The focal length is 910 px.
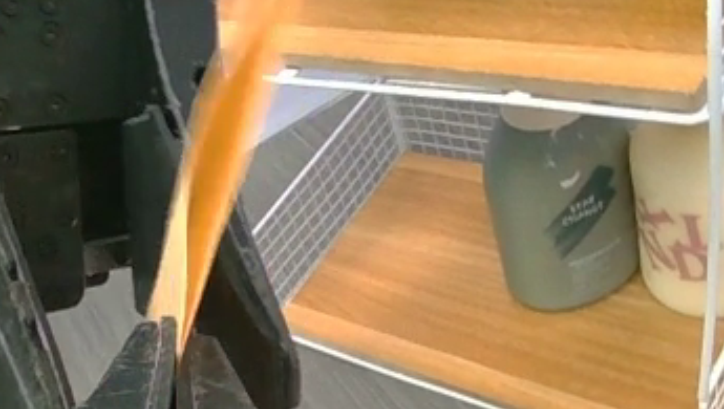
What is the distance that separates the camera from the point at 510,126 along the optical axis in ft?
1.717

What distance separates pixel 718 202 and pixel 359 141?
368mm

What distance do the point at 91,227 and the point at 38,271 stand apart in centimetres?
1.9

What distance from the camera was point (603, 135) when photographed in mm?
525

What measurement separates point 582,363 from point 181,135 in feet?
1.360

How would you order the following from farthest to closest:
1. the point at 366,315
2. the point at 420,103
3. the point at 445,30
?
the point at 420,103 > the point at 366,315 > the point at 445,30

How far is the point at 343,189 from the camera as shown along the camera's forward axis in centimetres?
71.1

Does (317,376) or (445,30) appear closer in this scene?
(445,30)

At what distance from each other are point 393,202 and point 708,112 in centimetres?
38.0

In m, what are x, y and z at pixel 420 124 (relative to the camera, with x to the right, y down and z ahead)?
(0.042, -0.061, 0.729)

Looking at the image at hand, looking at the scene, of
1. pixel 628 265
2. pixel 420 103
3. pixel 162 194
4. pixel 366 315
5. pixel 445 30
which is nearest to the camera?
pixel 162 194

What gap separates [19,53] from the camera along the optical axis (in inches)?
8.18

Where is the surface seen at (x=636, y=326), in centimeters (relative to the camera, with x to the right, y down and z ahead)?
(16.0, 7.4, 57.9)

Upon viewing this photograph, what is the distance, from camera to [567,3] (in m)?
0.416

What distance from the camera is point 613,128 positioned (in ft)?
1.734

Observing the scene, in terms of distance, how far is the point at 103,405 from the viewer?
100mm

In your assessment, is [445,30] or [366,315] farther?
[366,315]

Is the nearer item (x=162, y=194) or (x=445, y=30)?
(x=162, y=194)

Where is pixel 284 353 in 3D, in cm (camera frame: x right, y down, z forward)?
(-1.7, 3.1, 18.8)

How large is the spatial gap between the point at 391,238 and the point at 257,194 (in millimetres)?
152

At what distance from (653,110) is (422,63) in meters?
0.100

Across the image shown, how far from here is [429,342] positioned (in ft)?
2.000

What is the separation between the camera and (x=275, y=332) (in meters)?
0.189
